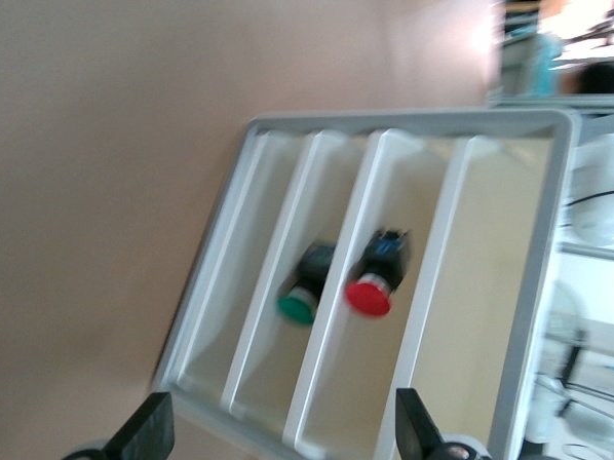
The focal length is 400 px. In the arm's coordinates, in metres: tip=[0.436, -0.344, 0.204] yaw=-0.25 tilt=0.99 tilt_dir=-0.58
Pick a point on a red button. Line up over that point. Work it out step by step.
Red button: pixel (376, 278)
Where the gripper would land: (48, 283)
Offset right in the picture ≈ 0.160 m
Offset up in the picture ≈ -0.016 m
Picture right, in the arm's axes = (cos(yaw), sin(yaw)) = (cos(-0.25), sin(-0.25)) = (0.969, -0.247)
Picture up, in the arm's axes = (-sin(yaw), cos(yaw)) = (0.247, 0.969)
Move = offset right · picture right + offset up · picture up = 0.160 · (0.969, -0.247) + (-0.016) · (0.247, 0.969) = (0.151, -0.055) m
New position = tip + move = (0.436, -0.344) + (0.151, -0.055) = (0.587, -0.399) m
Distance to move = √(0.151² + (-0.055)²) = 0.161 m
Lined up already (within 0.02 m)? 0.161 ≥ 0.02, so no
